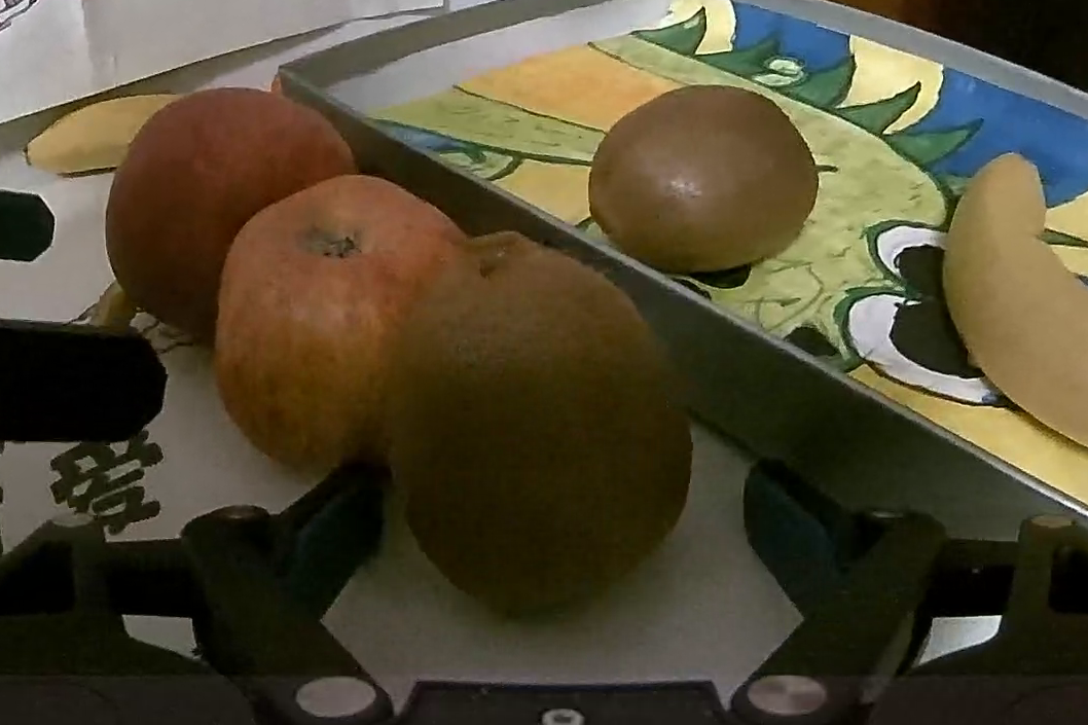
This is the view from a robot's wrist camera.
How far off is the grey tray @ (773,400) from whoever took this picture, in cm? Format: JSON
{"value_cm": 15.4}
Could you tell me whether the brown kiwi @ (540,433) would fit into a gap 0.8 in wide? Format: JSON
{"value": false}
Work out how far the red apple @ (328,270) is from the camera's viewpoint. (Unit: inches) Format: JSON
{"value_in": 5.9}
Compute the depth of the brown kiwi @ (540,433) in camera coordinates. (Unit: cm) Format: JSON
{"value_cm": 11.0}
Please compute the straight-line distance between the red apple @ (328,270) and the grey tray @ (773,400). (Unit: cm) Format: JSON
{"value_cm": 9.4}
